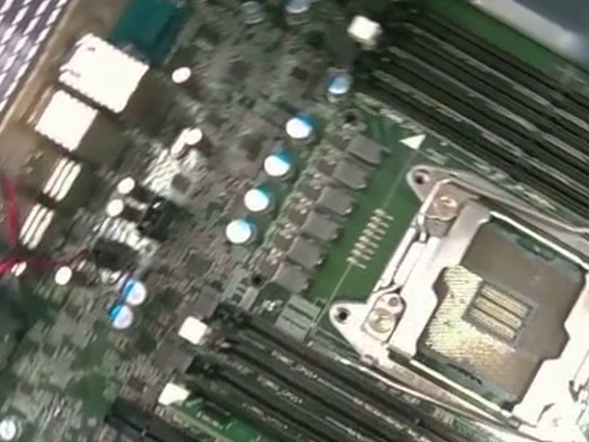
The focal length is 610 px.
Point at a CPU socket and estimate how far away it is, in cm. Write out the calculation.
Pixel: (502, 307)
Edges: (454, 404), (543, 209)
Apparent span = sqrt((543 - 454)^2 + (404 - 209)^2) = 214 px
True span: about 7.5 cm
Depth = focal length * true span / apparent span = 610 * 7.5 / 214 = 21.4 cm
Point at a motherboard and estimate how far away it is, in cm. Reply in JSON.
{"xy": [384, 259], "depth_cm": 21.6}
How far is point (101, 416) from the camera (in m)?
0.21
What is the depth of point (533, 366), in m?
0.21
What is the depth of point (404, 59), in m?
0.21
